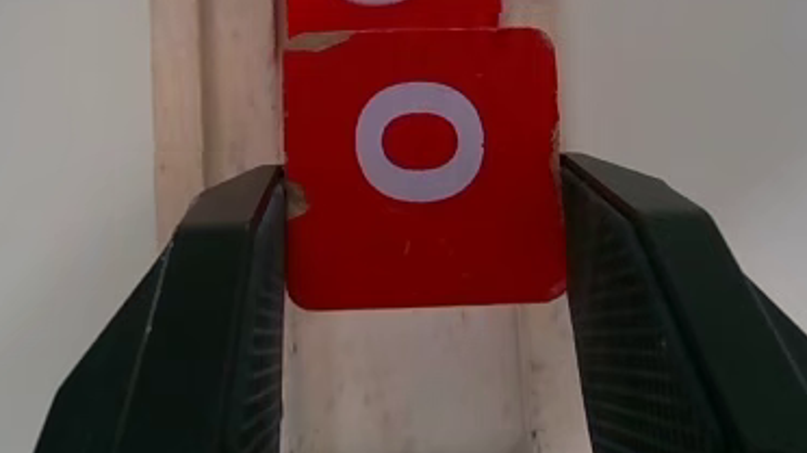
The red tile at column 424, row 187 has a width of 0.03 metres.
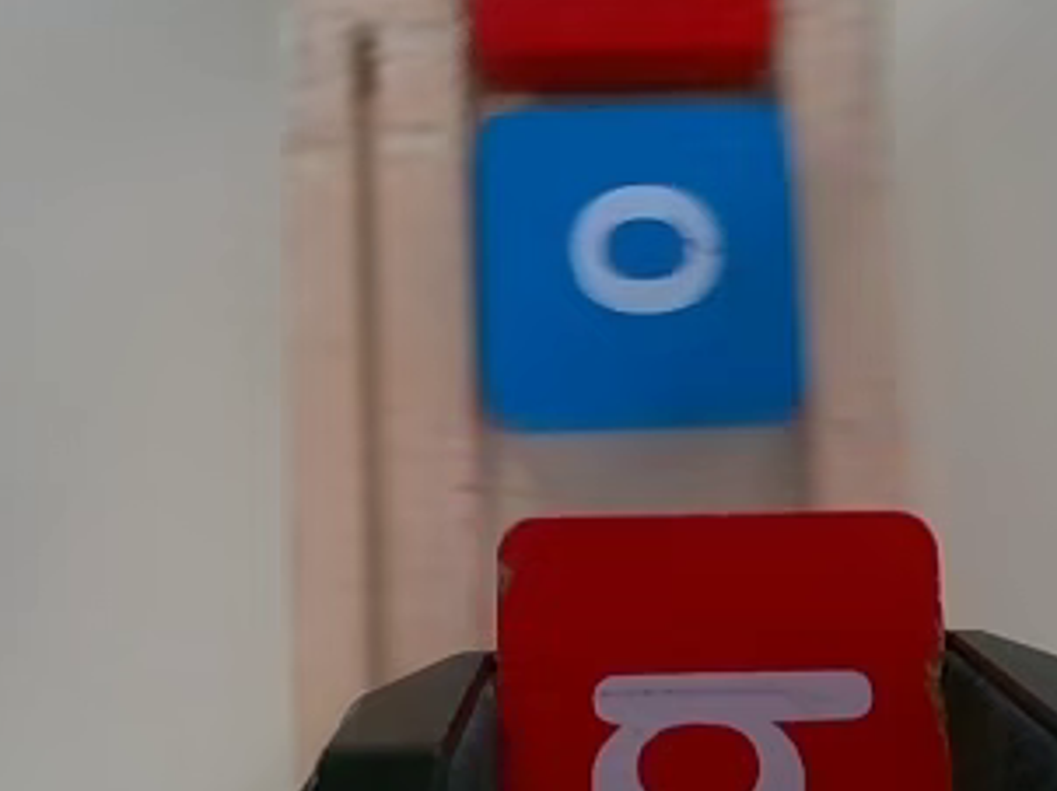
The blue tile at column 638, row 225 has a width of 0.03 metres.
